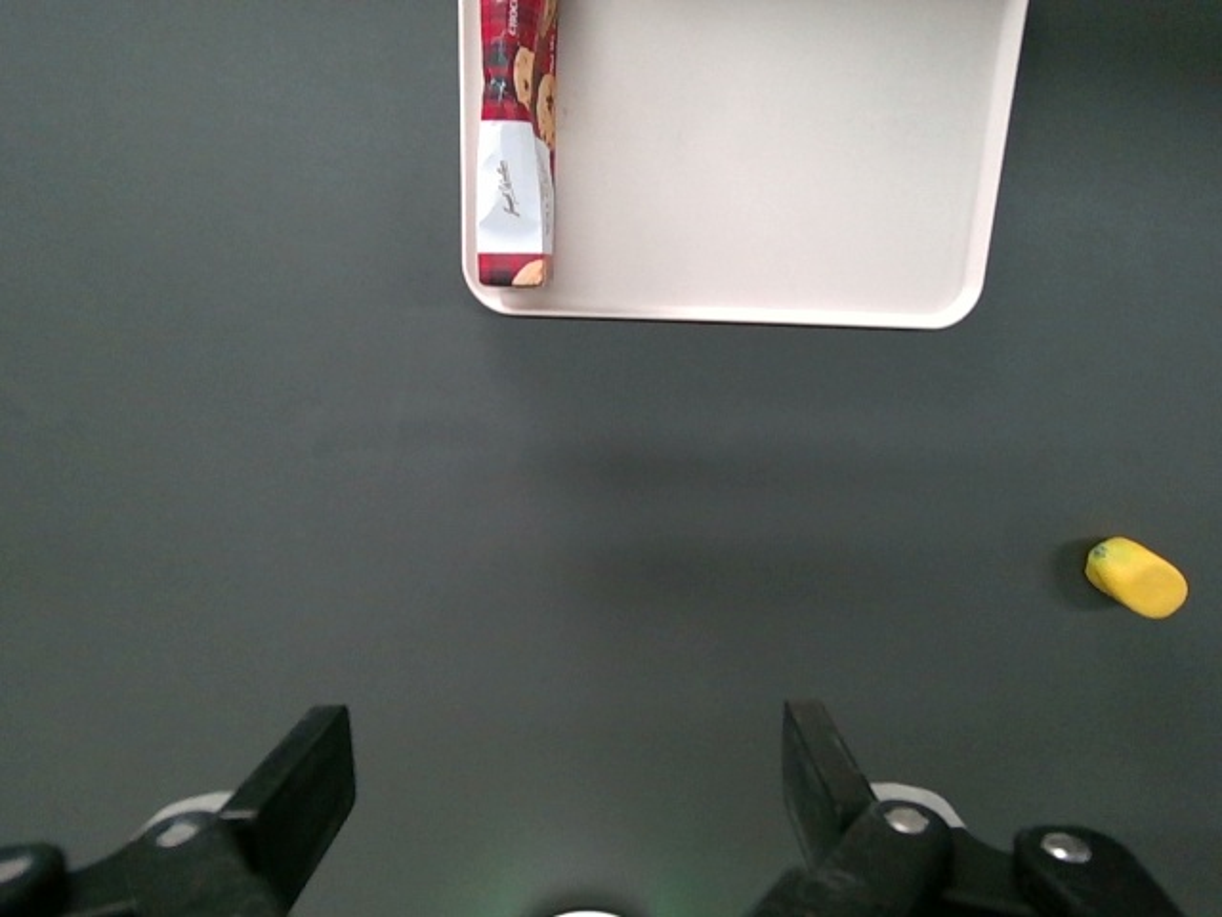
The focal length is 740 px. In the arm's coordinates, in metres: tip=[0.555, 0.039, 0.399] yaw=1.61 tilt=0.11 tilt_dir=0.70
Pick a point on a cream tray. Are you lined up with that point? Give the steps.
Cream tray: at (764, 172)
Spot straight below the gripper: (559, 405)
Error right in the picture ≈ 0.147 m
Error up in the picture ≈ 0.158 m
Picture right, in the arm's axes = (cos(yaw), sin(yaw)) = (cos(1.61), sin(1.61)) = (-0.039, 0.999)
Picture up, in the arm's axes = (-sin(yaw), cos(yaw)) = (-0.999, -0.039)
Move = error right × picture right + error up × picture up = 0.147 × (-0.039, 0.999) + 0.158 × (-0.999, -0.039) = (-0.164, 0.141) m
New position = tip + move = (0.555, 0.039) + (-0.164, 0.141) = (0.391, 0.180) m
Length of the move = √((-0.164)² + 0.141²) = 0.216 m
Lined up (within 0.02 m)? 0.216 ≥ 0.02, so no
